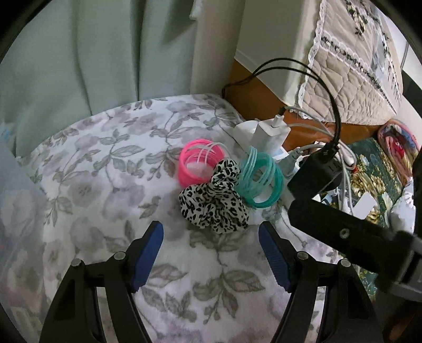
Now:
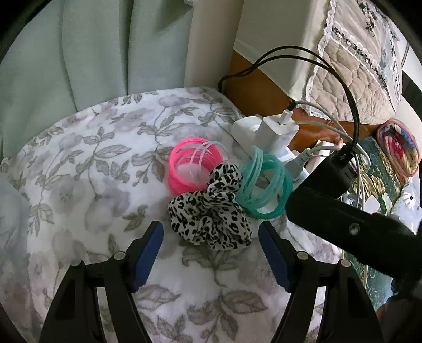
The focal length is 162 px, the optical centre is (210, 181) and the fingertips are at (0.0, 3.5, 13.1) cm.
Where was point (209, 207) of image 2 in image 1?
[213, 196]
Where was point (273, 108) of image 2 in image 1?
[270, 112]
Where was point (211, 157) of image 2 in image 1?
[215, 156]
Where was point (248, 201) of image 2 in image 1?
[245, 190]
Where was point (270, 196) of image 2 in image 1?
[263, 186]
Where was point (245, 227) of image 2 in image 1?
[242, 212]
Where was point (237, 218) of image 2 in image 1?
[235, 204]
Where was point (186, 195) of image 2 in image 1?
[194, 186]
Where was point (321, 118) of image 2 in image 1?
[314, 120]
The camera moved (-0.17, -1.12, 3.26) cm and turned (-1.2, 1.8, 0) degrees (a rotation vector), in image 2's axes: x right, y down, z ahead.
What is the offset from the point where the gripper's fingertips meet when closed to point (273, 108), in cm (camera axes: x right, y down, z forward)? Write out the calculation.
Match in image 1: (270, 112)
Lens distortion: too large to triangulate
Depth ≈ 21.9 cm
Right of the camera ≈ 9.8 cm
Down from the camera ≈ -11.3 cm
From the fingertips = (right, down, depth) − fingertips = (9.8, -11.3, 21.9) − (0.0, 3.5, 13.1) = (9.8, -14.8, 8.8) cm
Would closing now pinch that exact spot? no
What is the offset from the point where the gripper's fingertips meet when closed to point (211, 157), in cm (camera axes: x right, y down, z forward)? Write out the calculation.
Match in image 1: (215, 156)
Lens distortion: small
Corrected for the turn = (215, 156) rotated by (1.2, -1.8, 0) degrees = (210, 153)
Shift in y = 153 − 157 = -4 px, too small to triangulate
Depth ≈ 19.2 cm
Right of the camera = (x − centre x) × depth ÷ focal length = (211 − 210) × 19.2 ÷ 162 = 0.1 cm
Down from the camera = (y − centre y) × depth ÷ focal length = (157 − 181) × 19.2 ÷ 162 = -2.8 cm
From the fingertips = (right, down, depth) − fingertips = (0.1, -2.8, 19.2) − (0.0, 3.5, 13.1) = (0.1, -6.3, 6.1) cm
Would closing now pinch that exact spot? no
